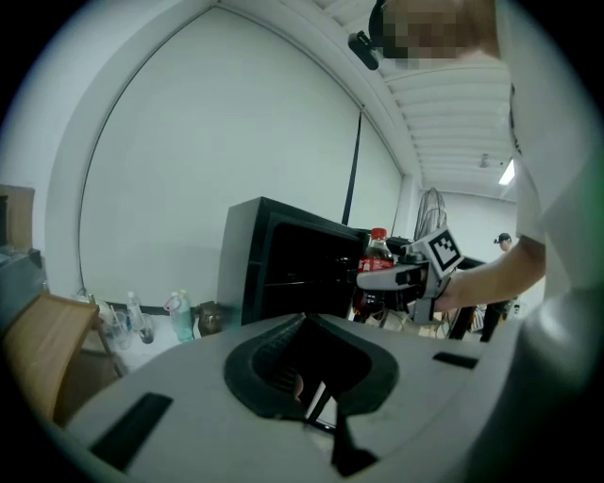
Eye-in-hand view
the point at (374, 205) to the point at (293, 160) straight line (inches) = 50.8
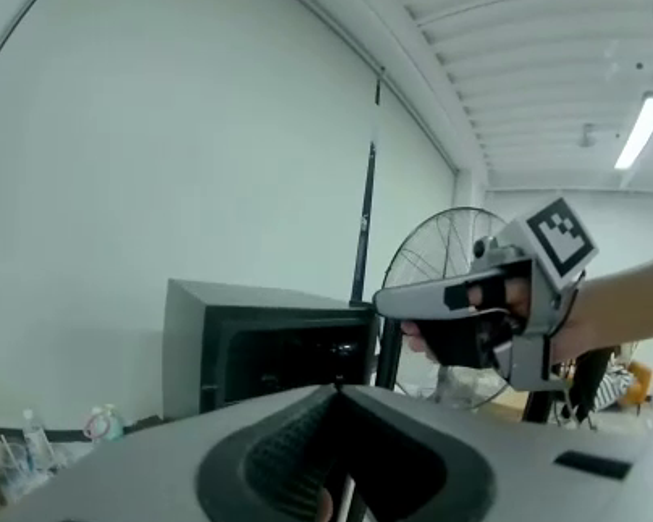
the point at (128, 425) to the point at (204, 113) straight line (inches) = 44.8
